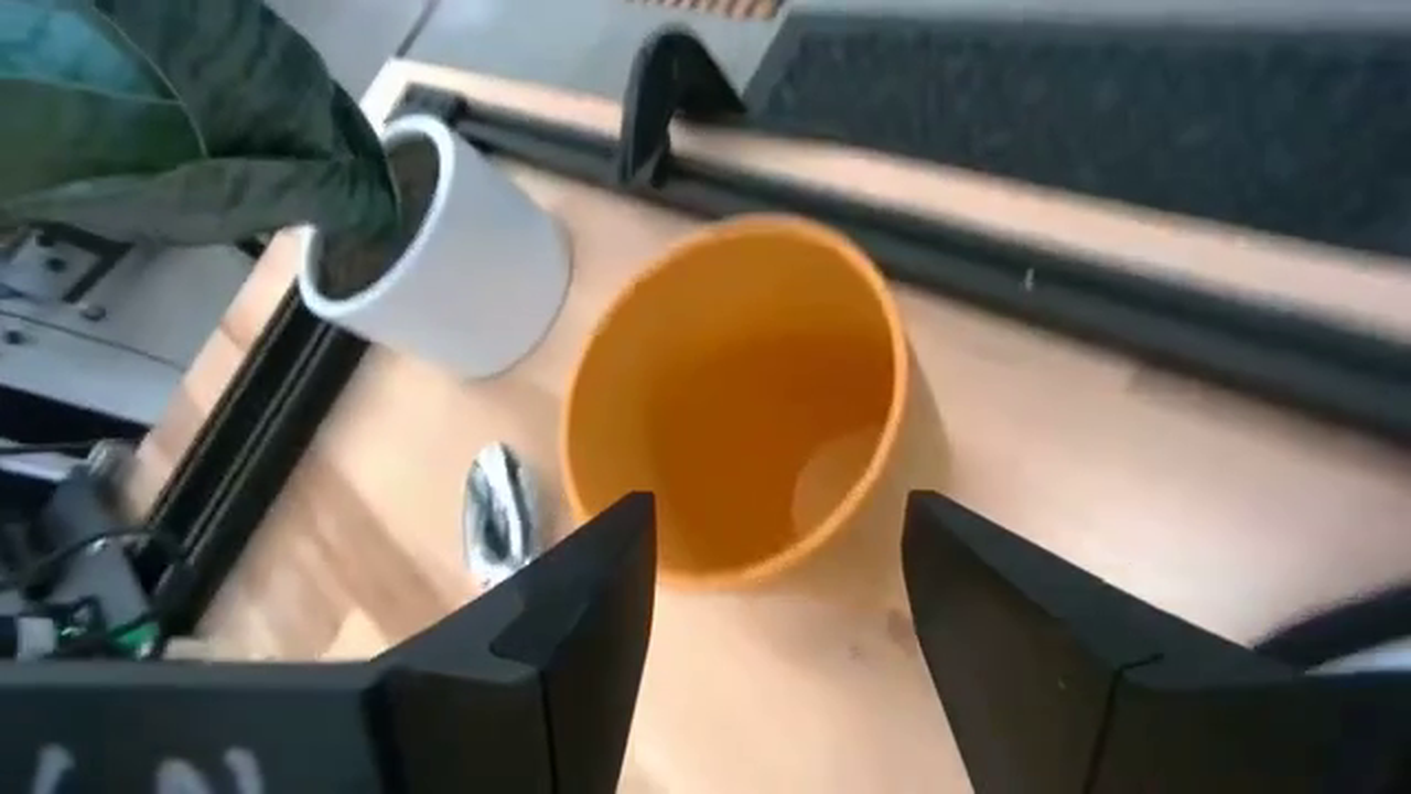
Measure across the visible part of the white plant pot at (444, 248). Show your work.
True size ≈ 9.1 cm
Edge pixels: (376, 343), (507, 177)
Size in the image = √((507 - 376)² + (343 - 177)²) = 211 px
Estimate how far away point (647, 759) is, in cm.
23.5
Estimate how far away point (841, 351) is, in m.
0.192
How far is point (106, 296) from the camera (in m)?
3.044
